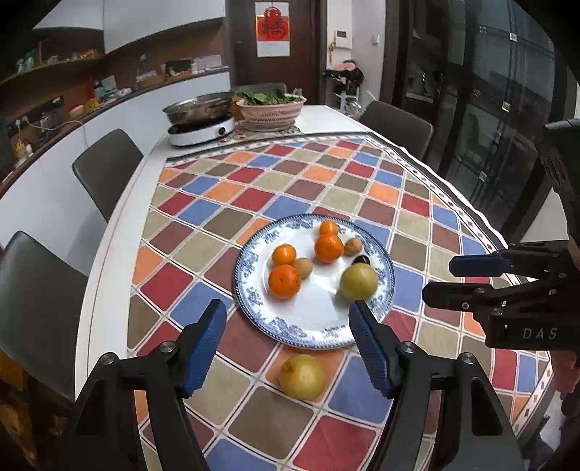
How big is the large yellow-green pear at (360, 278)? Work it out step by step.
True size ≈ 4.8 cm
Endpoints: (349, 301), (367, 265)
Apparent size = sqrt((367 - 349)^2 + (301 - 265)^2) = 40 px
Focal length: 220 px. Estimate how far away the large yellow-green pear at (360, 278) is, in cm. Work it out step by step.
Depth = focal length * true size / apparent size = 220 * 4.8 / 40 = 26.4 cm
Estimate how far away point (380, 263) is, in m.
0.298
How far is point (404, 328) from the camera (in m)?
0.240
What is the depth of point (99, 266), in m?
0.311
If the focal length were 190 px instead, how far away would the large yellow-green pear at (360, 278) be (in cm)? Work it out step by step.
Depth = focal length * true size / apparent size = 190 * 4.8 / 40 = 22.8 cm
